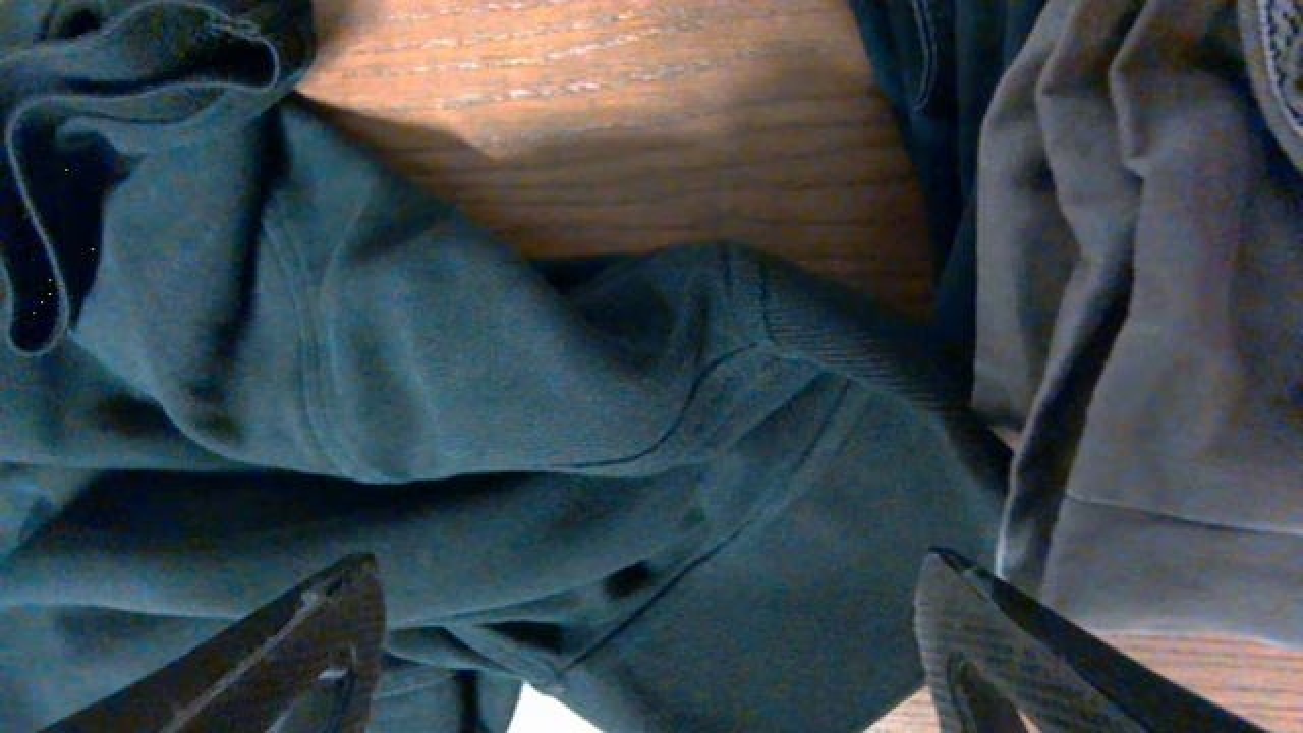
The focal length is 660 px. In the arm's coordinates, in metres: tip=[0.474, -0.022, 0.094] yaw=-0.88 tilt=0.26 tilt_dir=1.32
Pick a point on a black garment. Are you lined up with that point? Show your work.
Black garment: pixel (648, 457)
Where the gripper would land: (694, 429)
Error right in the picture ≈ -0.012 m
Error up in the picture ≈ -0.007 m
Picture right, in the arm's axes = (cos(yaw), sin(yaw)) = (cos(-0.88), sin(-0.88)) = (0.637, -0.771)
Picture up, in the arm's axes = (-sin(yaw), cos(yaw)) = (0.771, 0.637)
Move = error right * picture right + error up * picture up = -0.012 * (0.637, -0.771) + (-0.007) * (0.771, 0.637) = (-0.013, 0.005) m
Goal = tip + move = (0.474, -0.022) + (-0.013, 0.005) = (0.461, -0.017) m
Distance to move = sqrt((-0.013)^2 + 0.005^2) = 0.014 m
Lined up (within 0.02 m)? 0.014 < 0.02, so yes
